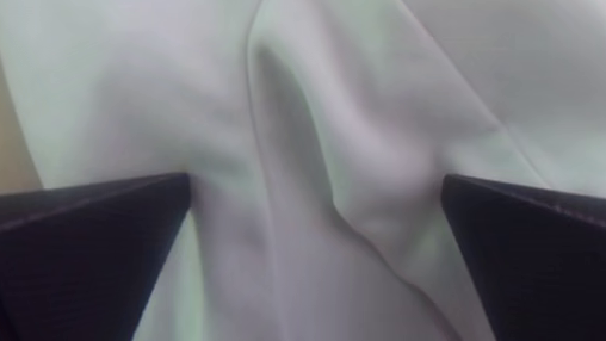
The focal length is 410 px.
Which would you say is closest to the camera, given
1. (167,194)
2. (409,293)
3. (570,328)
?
(570,328)

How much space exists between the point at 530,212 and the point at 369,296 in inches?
2.42

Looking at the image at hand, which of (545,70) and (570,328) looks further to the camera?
(545,70)

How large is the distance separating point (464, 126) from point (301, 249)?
5.8 cm

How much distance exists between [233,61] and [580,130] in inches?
4.40

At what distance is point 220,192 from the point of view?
0.378 feet

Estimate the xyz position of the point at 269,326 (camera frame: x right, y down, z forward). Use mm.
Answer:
(-10, 47, 116)

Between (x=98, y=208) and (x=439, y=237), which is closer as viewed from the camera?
(x=98, y=208)

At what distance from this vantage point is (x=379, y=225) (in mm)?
114

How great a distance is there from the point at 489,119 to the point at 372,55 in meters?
0.04

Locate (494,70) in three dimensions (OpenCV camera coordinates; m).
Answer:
(0.057, -0.028, 0.110)

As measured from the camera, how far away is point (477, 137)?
4.41 inches

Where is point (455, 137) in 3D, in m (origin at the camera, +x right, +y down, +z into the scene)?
(0.044, -0.008, 0.112)

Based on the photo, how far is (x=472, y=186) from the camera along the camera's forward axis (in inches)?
3.55

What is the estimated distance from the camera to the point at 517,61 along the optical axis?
10.8 centimetres

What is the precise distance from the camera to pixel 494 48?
0.356ft

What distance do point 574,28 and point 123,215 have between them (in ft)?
0.44

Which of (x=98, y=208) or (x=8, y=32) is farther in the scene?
(x=8, y=32)

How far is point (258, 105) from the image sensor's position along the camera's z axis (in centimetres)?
11.3

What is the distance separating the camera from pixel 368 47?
0.11 m

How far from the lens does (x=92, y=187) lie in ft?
0.25

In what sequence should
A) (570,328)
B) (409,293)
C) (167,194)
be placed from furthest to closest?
1. (409,293)
2. (167,194)
3. (570,328)

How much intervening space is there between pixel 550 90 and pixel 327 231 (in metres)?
0.08
